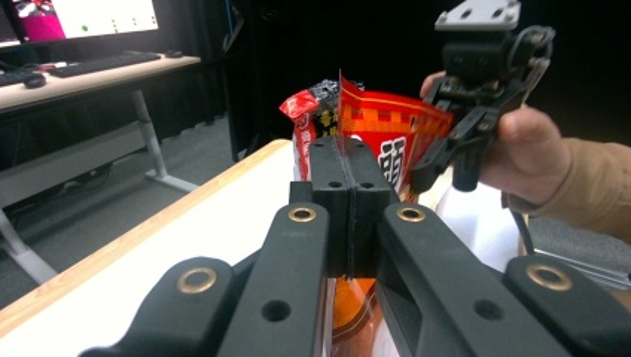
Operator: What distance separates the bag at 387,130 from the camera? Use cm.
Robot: It's about 17 cm away.
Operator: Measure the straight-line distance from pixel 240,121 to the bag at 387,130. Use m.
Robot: Somewhere around 1.62 m.
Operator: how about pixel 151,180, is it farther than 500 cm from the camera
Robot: No.
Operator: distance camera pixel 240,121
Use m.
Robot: Approximately 1.71 m.
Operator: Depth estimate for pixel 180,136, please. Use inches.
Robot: That's 103 in.
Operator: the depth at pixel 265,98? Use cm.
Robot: Looks like 169 cm.
